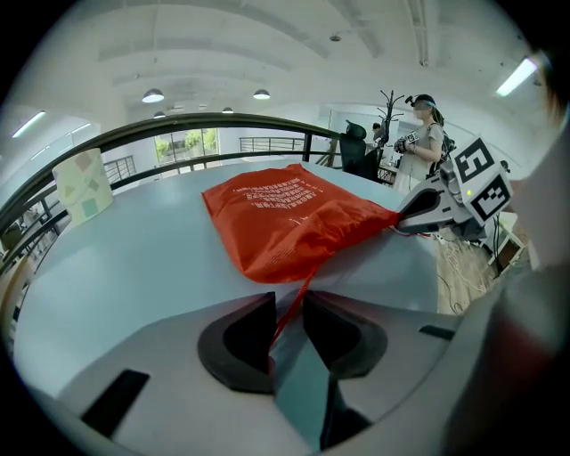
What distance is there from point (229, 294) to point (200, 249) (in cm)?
7.2

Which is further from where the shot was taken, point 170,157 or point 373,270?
point 170,157

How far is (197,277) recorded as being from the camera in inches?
4.47

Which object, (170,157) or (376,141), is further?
(170,157)

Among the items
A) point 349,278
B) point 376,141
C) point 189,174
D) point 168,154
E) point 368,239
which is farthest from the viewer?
point 168,154

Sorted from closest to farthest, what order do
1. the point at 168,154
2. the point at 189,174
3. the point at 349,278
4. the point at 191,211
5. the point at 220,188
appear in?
the point at 349,278 < the point at 191,211 < the point at 220,188 < the point at 189,174 < the point at 168,154

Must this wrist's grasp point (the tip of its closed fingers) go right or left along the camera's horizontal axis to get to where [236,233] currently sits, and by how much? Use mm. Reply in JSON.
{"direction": "left", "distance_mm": 63}

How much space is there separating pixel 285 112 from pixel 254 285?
5.83 m

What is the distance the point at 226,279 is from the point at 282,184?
8.06 inches

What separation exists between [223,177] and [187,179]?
132mm

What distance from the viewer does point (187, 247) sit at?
0.14 m

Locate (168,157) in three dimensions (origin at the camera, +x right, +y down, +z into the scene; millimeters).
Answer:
(-4612, -2695, 3918)

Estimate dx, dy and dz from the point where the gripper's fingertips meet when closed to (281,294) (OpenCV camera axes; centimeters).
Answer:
(-1.2, 1.2, 1.0)

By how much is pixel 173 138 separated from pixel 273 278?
6.64m

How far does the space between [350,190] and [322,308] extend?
0.38m

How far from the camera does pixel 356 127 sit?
107.7cm

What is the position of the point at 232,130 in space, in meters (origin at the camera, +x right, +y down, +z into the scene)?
(-2.455, -4.306, 5.071)

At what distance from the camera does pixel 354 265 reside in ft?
0.47

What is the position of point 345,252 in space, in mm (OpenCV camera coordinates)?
(74, 34, 160)

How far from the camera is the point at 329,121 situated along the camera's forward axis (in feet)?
13.42

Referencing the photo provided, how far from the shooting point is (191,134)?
13.432ft

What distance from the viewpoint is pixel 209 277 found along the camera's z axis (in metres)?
0.12

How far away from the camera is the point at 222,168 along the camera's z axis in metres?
0.51

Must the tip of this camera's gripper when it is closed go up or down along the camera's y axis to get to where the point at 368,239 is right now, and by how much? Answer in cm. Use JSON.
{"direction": "up", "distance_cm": 3.3}

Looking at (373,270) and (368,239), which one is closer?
(373,270)

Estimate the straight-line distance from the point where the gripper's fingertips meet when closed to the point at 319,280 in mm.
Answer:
28

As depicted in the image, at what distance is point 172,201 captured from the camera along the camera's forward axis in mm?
244
